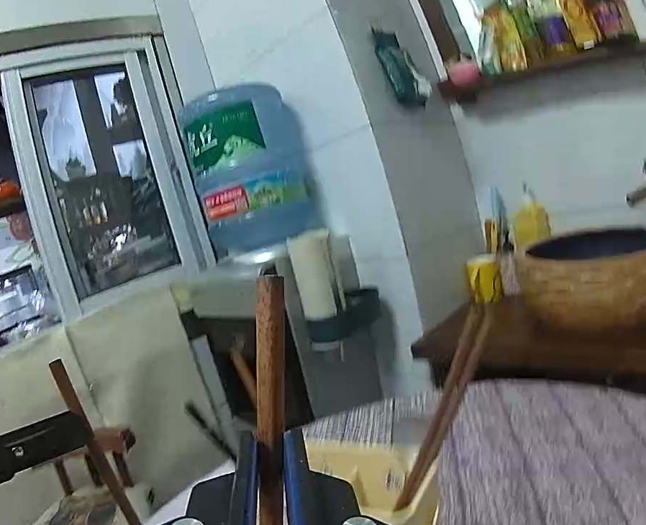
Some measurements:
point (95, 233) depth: 41.2 inches.
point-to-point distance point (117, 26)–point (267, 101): 22.0 inches.
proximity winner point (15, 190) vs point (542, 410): Point (542, 410).
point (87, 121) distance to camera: 41.4 inches.
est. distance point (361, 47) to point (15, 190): 38.2 inches.
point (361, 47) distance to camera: 37.8 inches.
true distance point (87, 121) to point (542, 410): 48.3 inches.
